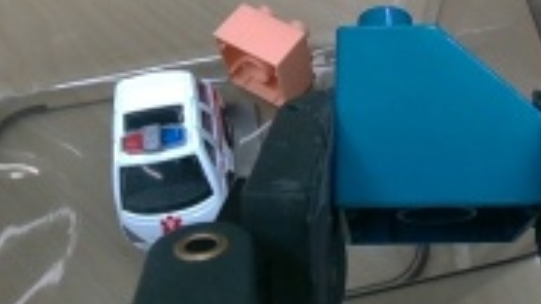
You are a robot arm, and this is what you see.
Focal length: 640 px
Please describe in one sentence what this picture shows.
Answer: The picture shows a white toy emergency vehicle, a light orange toy brick and a large teal-blue block, with dark gripper parts in the foreground.
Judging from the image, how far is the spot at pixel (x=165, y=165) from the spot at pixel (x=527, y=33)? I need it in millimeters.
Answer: distance from the spot at pixel (x=165, y=165) to the spot at pixel (x=527, y=33) is roughly 131 mm
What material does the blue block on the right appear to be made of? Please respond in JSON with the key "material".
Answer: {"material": "plastic"}
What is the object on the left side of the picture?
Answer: A white toy emergency vehicle.
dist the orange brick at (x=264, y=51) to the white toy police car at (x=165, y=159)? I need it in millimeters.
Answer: Straight-line distance, the orange brick at (x=264, y=51) to the white toy police car at (x=165, y=159): 57 mm.
